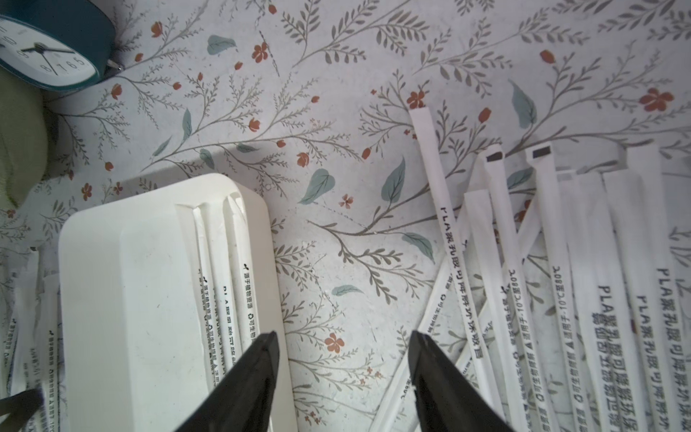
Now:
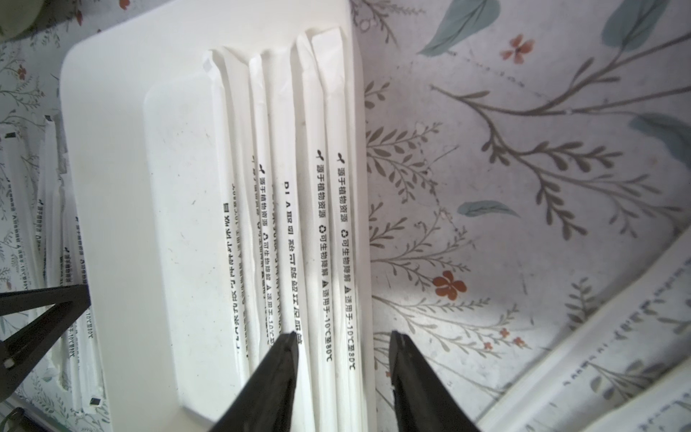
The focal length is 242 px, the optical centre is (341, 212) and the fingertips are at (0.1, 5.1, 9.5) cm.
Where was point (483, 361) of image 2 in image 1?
[362, 393]
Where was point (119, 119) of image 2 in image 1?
[102, 253]
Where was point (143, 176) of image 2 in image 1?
[118, 291]
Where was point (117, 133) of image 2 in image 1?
[100, 263]
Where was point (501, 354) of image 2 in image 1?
[370, 385]
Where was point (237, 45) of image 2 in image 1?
[188, 201]
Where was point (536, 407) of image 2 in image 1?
[391, 418]
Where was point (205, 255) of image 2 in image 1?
[167, 347]
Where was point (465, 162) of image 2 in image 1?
[331, 263]
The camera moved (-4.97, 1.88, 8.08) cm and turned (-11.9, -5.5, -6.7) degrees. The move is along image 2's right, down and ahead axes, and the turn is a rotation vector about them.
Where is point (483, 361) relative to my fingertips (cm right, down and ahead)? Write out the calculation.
Same point in image 1: (362, 393)
Lens distortion: small
Without the rotation = (362, 393) rotated by (11.9, 5.5, 6.7) degrees = (365, 328)
Disparity in x = 365 - 483 = -118 px
Pixels from centre = 365 - 341 = 24 px
Depth = (focal length · move right - pixels from centre · move ahead) / disparity = (242 · (-4.97) - 24 · 8.08) / (-118) = (-1202.74 - 193.92) / (-118) = -1396.66 / (-118) = 11.8 cm
Right of the camera ≈ 6.9 cm
Down from the camera ≈ 6.8 cm
From the fingertips = (right, down, depth) - fingertips = (6.9, 6.8, 11.8) - (0.1, 5.1, 9.5) = (6.8, 1.7, 2.3) cm
Between the fingers? no
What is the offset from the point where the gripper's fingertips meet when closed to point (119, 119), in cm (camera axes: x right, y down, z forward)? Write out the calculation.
Same point in image 1: (102, 253)
Lens distortion: small, but non-square pixels can throw off triangulation
Depth by eye ≈ 16.0 cm
Right of the camera ≈ -14.8 cm
Down from the camera ≈ -5.8 cm
From the fingertips = (right, down, depth) - fingertips = (-14.8, -5.8, 16.0) - (0.1, 5.1, 9.5) = (-14.9, -10.9, 6.5) cm
Between the fingers? no
